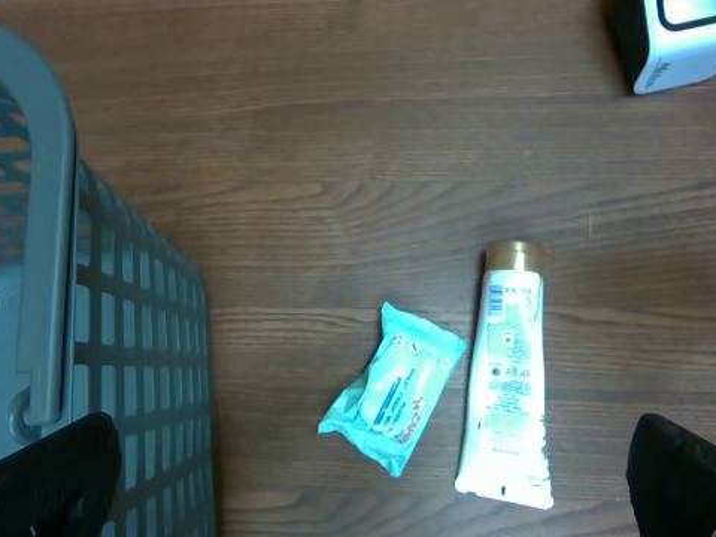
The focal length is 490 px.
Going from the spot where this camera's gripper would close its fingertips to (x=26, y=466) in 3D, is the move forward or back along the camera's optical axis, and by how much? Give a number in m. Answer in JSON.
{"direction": "back", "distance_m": 0.023}

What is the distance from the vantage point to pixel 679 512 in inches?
3.04

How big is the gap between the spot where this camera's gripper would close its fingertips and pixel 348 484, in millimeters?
358

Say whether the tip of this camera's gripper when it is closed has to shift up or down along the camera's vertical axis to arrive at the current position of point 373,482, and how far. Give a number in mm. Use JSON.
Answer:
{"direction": "down", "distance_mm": 151}

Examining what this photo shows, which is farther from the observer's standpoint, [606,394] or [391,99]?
[391,99]

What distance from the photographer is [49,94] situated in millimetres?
196

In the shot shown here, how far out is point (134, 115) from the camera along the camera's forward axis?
510 millimetres

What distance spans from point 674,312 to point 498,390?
181mm

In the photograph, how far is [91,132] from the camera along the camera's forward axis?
0.511m

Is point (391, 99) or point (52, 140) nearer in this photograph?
point (52, 140)

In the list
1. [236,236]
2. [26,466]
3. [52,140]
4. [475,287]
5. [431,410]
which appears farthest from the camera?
[236,236]

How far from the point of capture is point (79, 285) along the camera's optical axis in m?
0.220

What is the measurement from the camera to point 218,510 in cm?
42.3

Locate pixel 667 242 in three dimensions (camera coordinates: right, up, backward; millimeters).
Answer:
(285, 24, -437)

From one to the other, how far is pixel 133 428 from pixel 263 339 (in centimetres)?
19.4

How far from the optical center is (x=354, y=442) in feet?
1.338

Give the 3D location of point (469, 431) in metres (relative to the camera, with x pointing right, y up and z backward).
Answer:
(0.093, -0.136, -0.401)

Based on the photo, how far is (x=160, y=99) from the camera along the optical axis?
1.680 ft

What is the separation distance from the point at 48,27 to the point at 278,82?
0.908ft

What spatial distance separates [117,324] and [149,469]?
0.089m

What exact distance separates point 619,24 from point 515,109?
0.419ft

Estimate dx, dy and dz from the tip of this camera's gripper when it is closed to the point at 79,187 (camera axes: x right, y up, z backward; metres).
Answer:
(-0.130, 0.072, -0.130)

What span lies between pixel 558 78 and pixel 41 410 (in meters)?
0.501

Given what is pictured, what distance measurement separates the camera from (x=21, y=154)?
0.949 feet

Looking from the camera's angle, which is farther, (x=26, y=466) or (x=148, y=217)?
(x=148, y=217)

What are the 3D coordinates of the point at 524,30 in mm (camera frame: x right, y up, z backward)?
(171, 245, -493)

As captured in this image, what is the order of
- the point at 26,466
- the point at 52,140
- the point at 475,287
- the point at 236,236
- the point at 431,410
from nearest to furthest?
the point at 26,466 → the point at 52,140 → the point at 431,410 → the point at 475,287 → the point at 236,236
